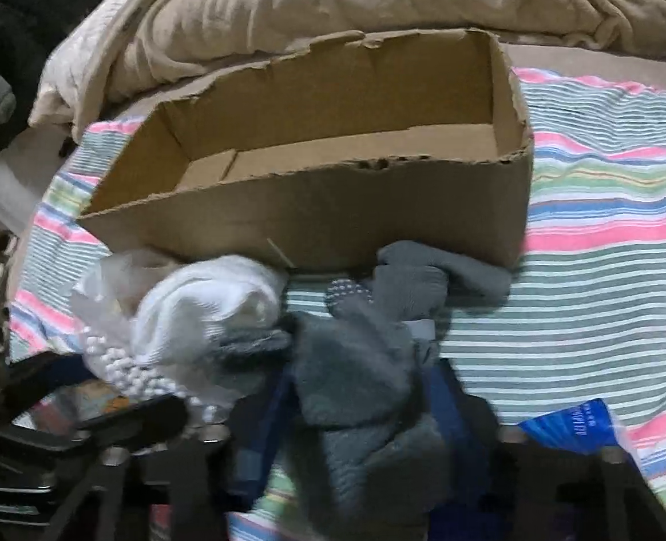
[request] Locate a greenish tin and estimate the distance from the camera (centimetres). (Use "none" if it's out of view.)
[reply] none
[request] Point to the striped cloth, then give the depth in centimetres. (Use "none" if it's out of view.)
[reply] (664, 255), 11.4 centimeters
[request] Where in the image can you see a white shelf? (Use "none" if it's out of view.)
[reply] none
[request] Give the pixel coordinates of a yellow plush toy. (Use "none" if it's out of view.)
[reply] none
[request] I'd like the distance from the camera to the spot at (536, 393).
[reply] 12.2 centimeters
